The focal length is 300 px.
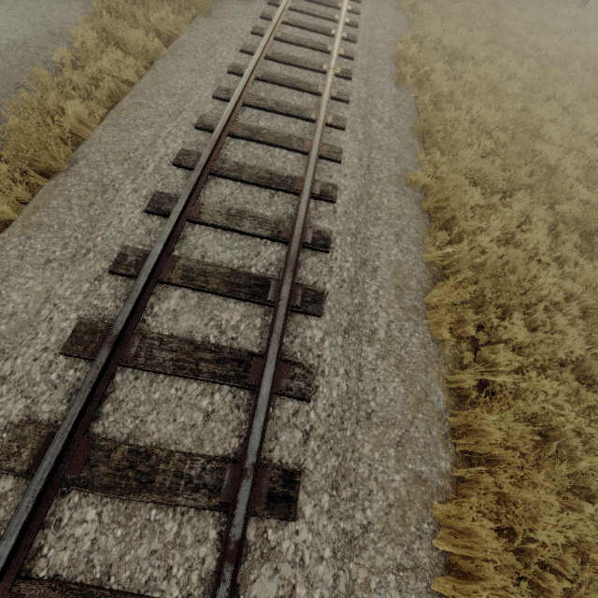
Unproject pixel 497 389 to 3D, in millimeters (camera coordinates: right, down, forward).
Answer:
(2613, 1187, 3936)

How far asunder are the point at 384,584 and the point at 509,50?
13753 millimetres

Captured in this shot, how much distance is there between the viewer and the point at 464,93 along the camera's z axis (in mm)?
8125

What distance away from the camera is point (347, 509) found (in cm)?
276

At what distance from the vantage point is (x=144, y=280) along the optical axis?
3.21 meters

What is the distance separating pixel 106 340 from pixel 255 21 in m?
8.53

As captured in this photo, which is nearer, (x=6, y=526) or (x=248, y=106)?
(x=6, y=526)

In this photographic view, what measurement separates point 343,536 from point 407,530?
0.64m

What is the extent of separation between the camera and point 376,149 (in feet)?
18.8

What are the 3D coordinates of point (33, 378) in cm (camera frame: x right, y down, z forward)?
(-249, 75, 280)

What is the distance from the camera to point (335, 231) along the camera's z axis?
4312 mm

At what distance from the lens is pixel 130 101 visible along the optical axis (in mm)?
5383

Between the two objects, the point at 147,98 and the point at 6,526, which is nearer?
the point at 6,526

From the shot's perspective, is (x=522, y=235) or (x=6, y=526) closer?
(x=6, y=526)

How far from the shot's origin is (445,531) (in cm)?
285

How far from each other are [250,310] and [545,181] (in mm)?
7102

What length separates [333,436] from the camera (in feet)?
9.77

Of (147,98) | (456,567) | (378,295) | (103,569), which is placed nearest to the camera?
(103,569)

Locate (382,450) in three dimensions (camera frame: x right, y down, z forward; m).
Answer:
(0.87, 1.57, 3.10)

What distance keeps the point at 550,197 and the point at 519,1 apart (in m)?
12.7

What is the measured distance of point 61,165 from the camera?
14.3ft

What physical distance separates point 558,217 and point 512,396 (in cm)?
451

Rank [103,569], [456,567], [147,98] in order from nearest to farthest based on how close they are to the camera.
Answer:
[103,569]
[456,567]
[147,98]
